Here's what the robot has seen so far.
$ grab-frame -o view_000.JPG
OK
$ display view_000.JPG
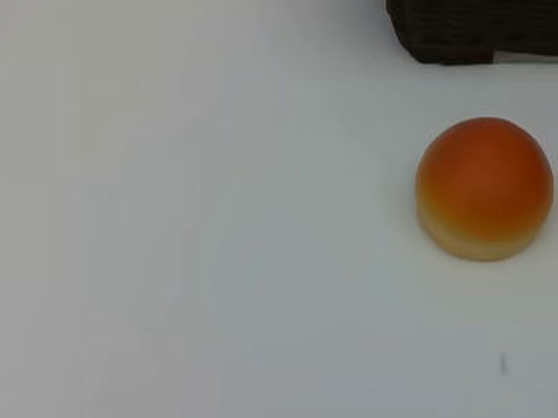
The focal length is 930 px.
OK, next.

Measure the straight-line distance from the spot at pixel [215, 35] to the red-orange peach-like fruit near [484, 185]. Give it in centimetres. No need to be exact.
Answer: ~21 centimetres
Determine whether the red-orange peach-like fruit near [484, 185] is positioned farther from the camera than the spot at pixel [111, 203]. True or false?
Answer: false
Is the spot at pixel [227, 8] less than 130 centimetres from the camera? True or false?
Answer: true
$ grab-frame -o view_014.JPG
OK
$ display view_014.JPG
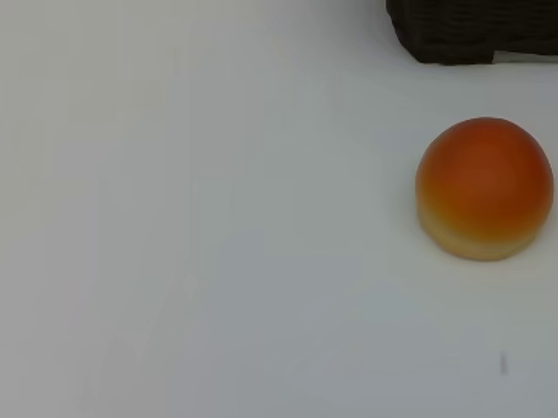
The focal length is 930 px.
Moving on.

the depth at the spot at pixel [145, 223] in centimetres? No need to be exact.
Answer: ~47 centimetres
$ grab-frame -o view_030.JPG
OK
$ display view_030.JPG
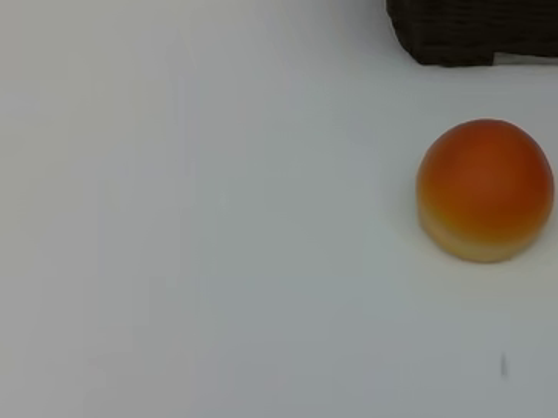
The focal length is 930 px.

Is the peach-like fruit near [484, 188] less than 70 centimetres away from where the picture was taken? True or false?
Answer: true
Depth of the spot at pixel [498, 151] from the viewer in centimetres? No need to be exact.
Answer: ~42 centimetres
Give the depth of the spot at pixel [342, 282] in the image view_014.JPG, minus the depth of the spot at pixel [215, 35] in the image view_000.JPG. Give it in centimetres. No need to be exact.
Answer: -11 centimetres
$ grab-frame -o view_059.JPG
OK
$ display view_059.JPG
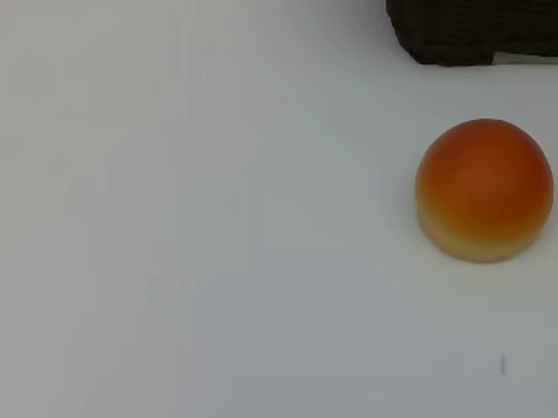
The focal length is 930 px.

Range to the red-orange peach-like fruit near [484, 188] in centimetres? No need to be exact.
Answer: ~42 centimetres
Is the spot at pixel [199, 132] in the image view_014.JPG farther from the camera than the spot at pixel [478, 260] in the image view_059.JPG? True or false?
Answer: true
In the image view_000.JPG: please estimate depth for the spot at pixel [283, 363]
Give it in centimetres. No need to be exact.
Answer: ~42 centimetres
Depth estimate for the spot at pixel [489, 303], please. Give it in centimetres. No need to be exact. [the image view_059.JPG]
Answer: ~43 centimetres
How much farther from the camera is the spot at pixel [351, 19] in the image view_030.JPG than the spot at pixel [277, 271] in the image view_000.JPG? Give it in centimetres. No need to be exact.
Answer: 11 centimetres
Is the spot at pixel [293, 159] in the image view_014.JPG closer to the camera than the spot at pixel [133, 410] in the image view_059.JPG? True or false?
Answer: false
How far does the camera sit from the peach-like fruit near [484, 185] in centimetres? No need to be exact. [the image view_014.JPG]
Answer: ~42 centimetres
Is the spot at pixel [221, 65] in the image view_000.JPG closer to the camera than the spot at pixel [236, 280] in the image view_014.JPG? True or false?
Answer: false
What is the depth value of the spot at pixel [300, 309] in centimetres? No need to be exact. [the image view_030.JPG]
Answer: ~44 centimetres
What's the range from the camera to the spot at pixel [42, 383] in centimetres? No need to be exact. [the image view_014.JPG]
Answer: ~42 centimetres
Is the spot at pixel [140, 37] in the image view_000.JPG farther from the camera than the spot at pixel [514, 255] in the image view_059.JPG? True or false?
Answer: true
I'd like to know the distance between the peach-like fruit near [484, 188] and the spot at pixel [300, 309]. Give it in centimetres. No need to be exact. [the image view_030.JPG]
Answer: ~10 centimetres
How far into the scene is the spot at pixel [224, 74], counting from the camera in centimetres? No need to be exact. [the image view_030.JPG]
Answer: ~54 centimetres
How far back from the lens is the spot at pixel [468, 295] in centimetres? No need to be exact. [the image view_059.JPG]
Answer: ~43 centimetres
